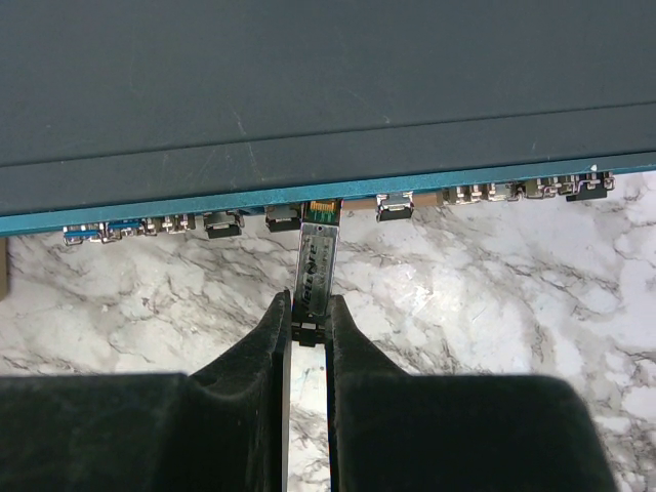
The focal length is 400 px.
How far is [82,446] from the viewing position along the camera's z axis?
0.031 meters

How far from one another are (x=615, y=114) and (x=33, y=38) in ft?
0.614

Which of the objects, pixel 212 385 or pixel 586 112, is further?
pixel 586 112

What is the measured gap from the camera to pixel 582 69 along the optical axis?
129 millimetres

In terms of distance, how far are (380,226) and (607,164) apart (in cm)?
30.9

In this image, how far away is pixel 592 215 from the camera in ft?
1.427

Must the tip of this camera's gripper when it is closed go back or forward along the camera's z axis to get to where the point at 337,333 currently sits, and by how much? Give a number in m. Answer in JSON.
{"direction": "back", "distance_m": 0.047}

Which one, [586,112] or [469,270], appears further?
[469,270]

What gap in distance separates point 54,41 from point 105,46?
0.051 feet

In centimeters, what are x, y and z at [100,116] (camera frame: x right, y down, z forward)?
(-7.3, -4.2, 12.6)

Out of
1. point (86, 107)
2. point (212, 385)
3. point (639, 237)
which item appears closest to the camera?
point (212, 385)

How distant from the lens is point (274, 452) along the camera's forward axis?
0.074 meters

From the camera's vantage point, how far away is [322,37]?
12.7 cm

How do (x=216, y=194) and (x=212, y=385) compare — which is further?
(x=216, y=194)

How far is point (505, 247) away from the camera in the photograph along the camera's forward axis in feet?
1.431

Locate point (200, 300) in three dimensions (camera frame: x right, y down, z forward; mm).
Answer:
(-144, 57, 441)

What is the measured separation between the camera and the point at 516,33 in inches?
5.04

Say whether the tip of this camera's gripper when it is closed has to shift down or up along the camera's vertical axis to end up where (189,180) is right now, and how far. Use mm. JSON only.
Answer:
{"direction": "up", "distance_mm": 41}

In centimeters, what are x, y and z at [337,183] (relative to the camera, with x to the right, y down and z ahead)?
(0.2, -2.1, 12.9)

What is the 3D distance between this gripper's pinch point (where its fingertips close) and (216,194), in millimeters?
52

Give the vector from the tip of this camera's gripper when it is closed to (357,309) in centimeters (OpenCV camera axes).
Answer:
(3.4, 4.6, 28.9)

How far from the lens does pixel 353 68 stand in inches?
5.01

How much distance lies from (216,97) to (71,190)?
55mm

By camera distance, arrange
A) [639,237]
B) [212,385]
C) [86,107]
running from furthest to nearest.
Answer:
[639,237], [86,107], [212,385]

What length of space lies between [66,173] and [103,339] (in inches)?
14.97

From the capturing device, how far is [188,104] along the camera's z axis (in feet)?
0.414
